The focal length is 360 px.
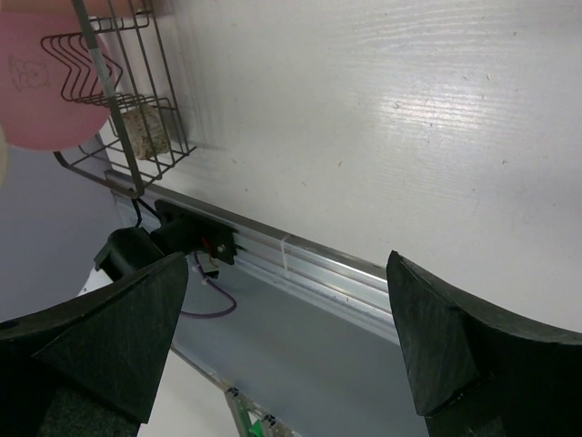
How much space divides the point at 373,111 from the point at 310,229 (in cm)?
17.0

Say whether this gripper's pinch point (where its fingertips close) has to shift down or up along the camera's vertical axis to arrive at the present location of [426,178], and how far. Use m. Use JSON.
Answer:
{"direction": "up", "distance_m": 0.051}

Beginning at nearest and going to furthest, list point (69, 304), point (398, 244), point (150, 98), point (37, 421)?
1. point (37, 421)
2. point (69, 304)
3. point (398, 244)
4. point (150, 98)

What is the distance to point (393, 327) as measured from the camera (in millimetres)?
410

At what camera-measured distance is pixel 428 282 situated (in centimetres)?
10.7

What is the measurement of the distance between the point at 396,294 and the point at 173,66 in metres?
0.432

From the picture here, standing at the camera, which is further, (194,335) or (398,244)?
(194,335)

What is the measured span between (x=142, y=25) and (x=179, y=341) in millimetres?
805

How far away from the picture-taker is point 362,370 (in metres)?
0.490

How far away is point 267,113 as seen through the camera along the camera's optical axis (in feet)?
1.266

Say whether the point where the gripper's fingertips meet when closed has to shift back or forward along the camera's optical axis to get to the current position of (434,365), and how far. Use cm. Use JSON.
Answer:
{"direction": "back", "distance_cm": 5.3}

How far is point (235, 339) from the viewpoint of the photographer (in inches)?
28.58

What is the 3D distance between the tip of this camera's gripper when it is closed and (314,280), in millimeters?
324

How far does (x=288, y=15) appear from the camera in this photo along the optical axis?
1.035ft

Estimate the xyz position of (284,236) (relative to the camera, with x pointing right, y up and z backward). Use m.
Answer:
(-0.018, -0.025, -0.466)

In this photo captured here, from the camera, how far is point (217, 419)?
1.053 m

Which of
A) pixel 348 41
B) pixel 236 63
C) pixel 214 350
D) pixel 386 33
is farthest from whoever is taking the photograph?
pixel 214 350

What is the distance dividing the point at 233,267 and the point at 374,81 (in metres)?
0.391

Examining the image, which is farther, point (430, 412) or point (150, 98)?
point (150, 98)

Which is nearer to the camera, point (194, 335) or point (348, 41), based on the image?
point (348, 41)

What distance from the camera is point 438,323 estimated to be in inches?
3.65

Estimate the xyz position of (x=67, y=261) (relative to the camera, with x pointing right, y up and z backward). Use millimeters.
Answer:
(-483, -94, -740)

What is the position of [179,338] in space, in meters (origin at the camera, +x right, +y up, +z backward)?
(-0.321, -0.330, -0.964)

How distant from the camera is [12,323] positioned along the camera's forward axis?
0.075 m

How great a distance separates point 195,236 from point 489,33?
483mm

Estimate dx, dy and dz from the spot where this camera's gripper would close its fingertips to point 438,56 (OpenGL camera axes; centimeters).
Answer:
(10.7, 13.4, -10.6)

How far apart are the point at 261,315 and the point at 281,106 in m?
0.367
